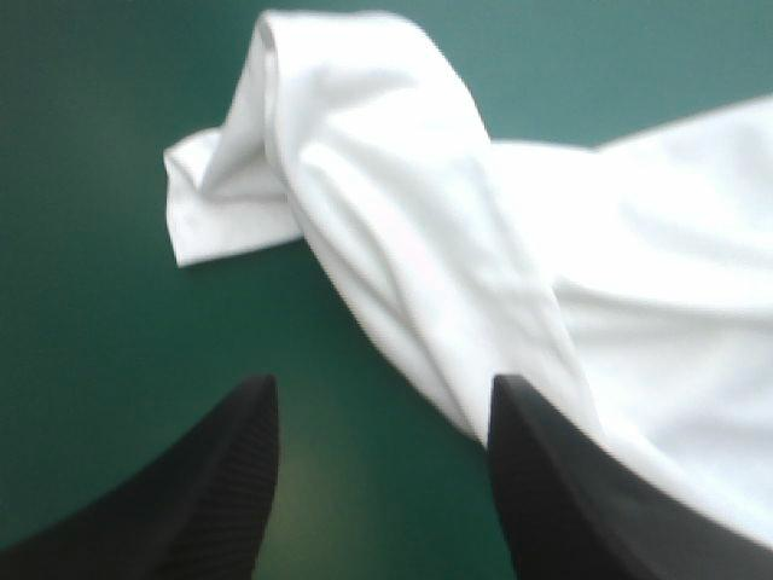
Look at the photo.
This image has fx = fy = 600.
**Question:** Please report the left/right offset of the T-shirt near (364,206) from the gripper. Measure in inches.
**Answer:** 0.3 in to the left

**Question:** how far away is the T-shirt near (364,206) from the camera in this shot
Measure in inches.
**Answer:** 9.0 in

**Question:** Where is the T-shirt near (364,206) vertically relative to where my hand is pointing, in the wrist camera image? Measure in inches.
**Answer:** 0.4 in up

